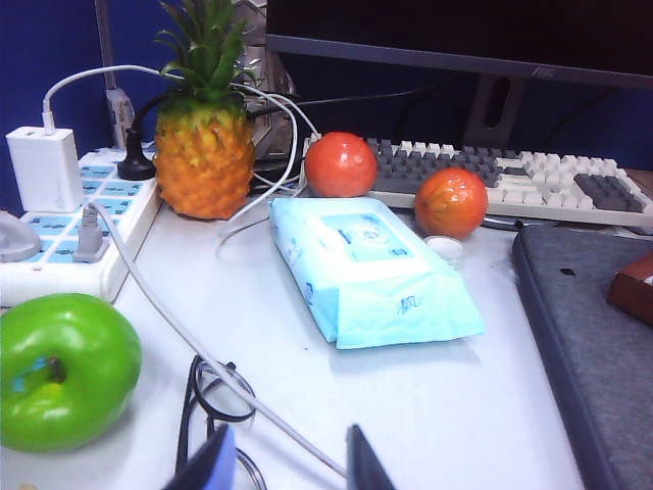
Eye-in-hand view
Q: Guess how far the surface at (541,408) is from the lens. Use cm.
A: Approximately 31.7 centimeters
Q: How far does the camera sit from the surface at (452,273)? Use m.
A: Approximately 0.377 meters
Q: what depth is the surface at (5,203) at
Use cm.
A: Approximately 40.4 centimeters
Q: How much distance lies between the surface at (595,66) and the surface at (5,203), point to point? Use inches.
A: Approximately 24.3 inches
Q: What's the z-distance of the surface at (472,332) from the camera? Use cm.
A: Approximately 34.9 centimeters
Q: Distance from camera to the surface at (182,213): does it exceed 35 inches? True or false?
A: False
